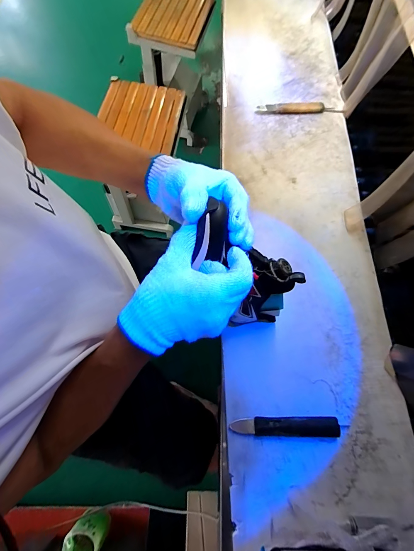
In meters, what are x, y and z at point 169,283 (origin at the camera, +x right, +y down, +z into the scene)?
(-0.039, 0.008, 0.281)

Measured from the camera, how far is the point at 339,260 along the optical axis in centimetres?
54.7

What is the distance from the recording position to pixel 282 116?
0.670 metres

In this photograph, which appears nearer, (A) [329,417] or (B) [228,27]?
(A) [329,417]

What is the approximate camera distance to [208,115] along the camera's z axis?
5.519 ft

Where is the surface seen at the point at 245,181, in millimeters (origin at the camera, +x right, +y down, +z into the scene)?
(84, -207, 608)

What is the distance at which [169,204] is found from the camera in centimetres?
37.4

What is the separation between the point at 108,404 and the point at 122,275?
0.605ft

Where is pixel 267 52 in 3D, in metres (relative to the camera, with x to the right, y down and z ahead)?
(0.167, -0.612, 0.761)

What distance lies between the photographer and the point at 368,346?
48.6cm

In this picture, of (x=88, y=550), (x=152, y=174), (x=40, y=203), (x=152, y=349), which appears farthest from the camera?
(x=88, y=550)

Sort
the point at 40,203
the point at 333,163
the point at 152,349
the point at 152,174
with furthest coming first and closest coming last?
the point at 333,163
the point at 152,174
the point at 152,349
the point at 40,203

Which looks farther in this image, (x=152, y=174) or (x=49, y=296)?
(x=152, y=174)

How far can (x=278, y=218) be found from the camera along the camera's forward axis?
575 mm

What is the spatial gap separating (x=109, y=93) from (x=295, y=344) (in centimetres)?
107.9

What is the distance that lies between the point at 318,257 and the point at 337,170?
227 mm

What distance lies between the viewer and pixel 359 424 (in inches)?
17.52

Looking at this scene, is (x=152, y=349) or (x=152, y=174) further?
(x=152, y=174)

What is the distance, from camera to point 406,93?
0.792 meters

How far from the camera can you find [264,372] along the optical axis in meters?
0.473

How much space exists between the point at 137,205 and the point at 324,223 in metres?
0.845

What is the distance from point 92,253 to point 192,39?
126.9 centimetres

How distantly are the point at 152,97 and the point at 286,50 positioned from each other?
0.487 m
